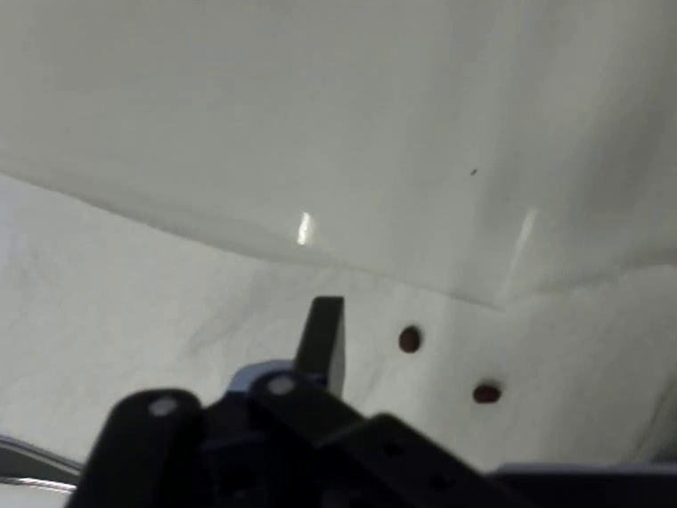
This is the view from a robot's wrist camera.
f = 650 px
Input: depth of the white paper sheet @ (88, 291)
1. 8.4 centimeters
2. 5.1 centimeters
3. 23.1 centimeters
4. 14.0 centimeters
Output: 3
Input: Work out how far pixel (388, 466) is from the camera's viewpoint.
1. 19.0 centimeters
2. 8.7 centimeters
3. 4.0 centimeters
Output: 2
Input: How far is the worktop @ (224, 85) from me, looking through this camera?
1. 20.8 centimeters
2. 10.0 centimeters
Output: 1
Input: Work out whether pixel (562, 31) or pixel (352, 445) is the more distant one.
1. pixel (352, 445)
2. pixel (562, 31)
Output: 2
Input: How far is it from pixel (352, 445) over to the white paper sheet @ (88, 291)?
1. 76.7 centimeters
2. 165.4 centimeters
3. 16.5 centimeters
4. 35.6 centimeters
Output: 3
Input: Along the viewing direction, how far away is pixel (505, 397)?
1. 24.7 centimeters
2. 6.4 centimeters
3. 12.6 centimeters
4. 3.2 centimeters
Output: 1
